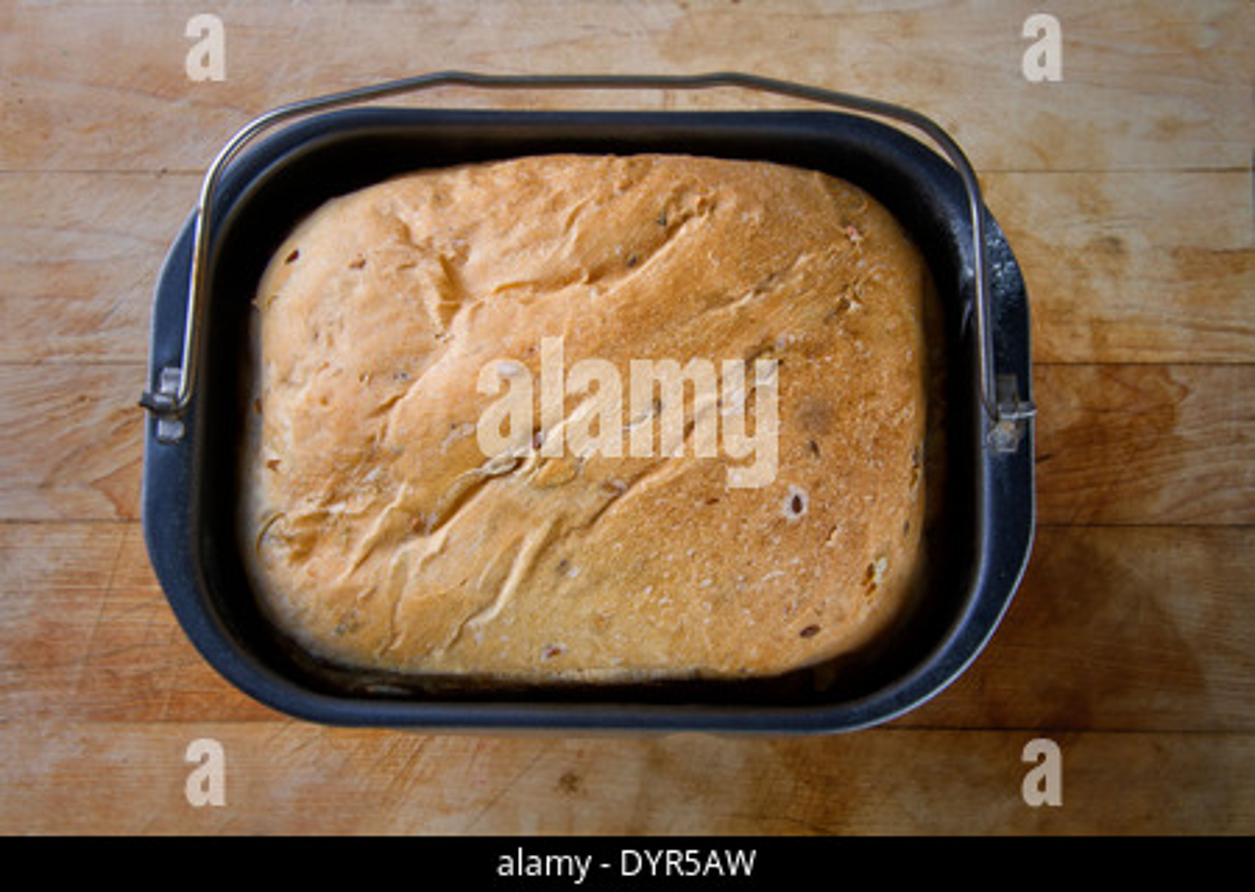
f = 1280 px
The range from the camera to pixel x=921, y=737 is 33 centimeters.
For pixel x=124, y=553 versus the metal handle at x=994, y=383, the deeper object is pixel x=124, y=553.
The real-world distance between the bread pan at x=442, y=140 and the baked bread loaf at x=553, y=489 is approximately 8 centimeters.
